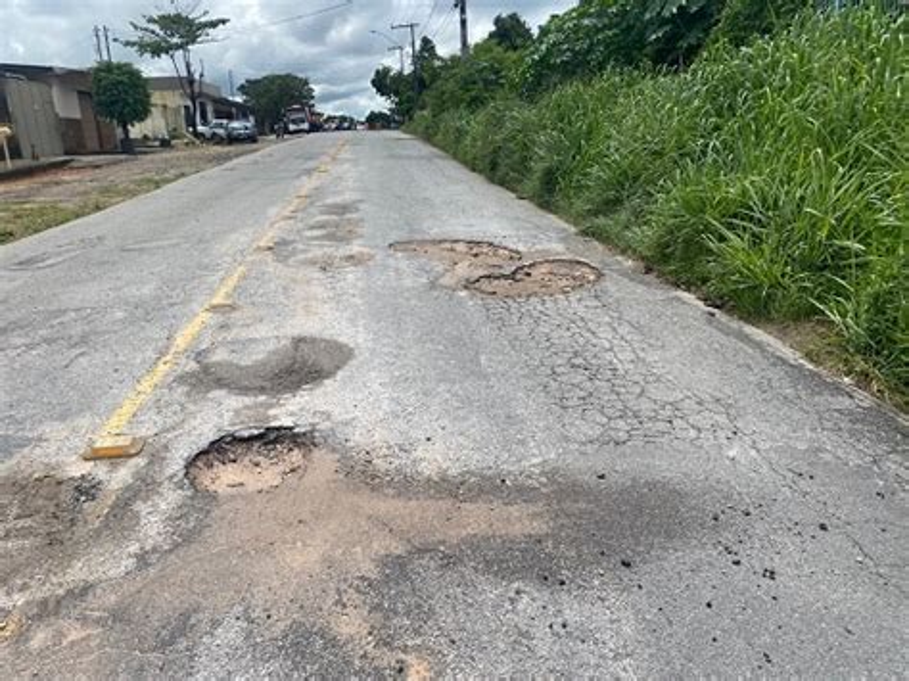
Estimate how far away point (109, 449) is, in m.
3.316
